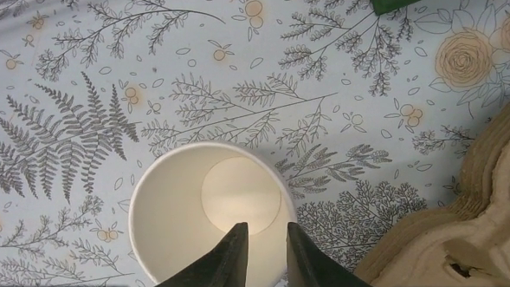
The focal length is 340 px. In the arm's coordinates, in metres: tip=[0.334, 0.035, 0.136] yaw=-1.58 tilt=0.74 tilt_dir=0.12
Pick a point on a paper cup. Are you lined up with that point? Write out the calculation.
Paper cup: at (204, 187)
Going straight down, the gripper lands at: (286, 188)
Offset right in the image ≈ -0.057 m
Offset up in the image ≈ 0.003 m
Image right, in the arm's axes = (cos(yaw), sin(yaw)) = (cos(-1.58), sin(-1.58)) = (-0.009, -1.000)
Image up, in the arm's axes = (-sin(yaw), cos(yaw)) = (1.000, -0.009)
Move = offset right · image right + offset up · image up = -0.057 · (-0.009, -1.000) + 0.003 · (1.000, -0.009) = (0.004, 0.057) m
Goal = tip + move = (0.334, 0.035) + (0.004, 0.057) = (0.338, 0.092) m
Distance to move = √(0.004² + 0.057²) = 0.057 m
Lined up (within 0.02 m)? 0.057 ≥ 0.02, so no
